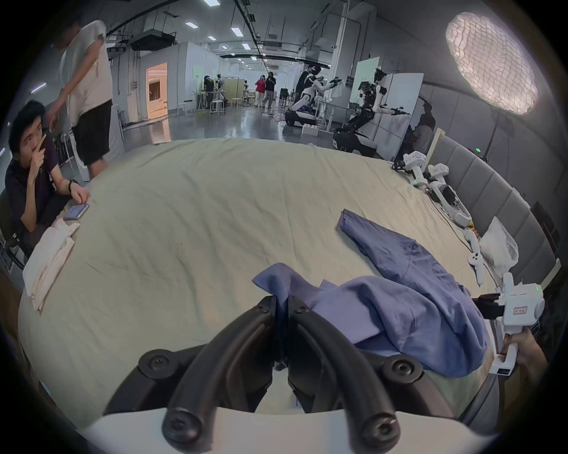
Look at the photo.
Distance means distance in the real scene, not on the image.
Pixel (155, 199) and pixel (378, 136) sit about 364 centimeters from each other.
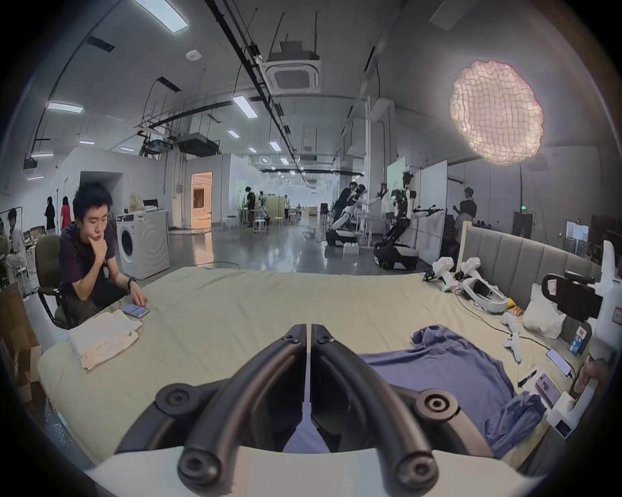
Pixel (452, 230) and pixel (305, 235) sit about 386 centimeters from each other.
